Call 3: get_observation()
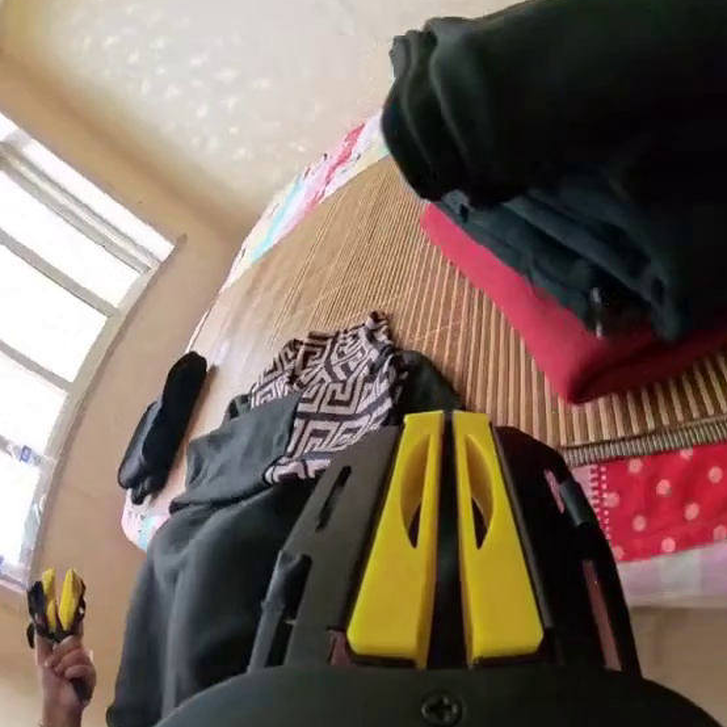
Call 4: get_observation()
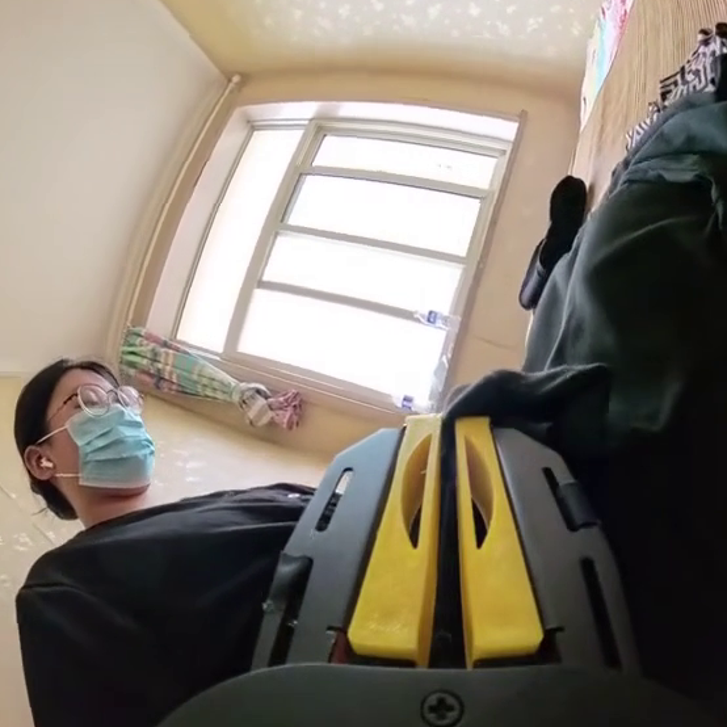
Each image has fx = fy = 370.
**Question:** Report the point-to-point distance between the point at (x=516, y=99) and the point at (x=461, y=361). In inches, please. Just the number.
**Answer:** 70

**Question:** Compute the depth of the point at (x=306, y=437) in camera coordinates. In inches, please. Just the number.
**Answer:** 83

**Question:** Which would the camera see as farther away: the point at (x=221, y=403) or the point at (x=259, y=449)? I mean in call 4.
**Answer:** point at (x=221, y=403)

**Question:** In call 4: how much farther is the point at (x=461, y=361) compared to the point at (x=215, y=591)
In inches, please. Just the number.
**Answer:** 63

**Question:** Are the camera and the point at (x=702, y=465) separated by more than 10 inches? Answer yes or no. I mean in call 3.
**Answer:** No

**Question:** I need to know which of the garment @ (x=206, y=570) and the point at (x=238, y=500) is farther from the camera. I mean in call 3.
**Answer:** point at (x=238, y=500)

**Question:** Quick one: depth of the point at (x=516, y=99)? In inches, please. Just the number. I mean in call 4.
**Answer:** 76

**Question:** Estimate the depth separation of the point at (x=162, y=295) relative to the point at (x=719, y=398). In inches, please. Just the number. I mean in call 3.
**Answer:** 71

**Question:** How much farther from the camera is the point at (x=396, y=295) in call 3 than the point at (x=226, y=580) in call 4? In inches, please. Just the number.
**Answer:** 7

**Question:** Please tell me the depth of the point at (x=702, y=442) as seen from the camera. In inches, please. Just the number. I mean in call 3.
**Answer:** 5

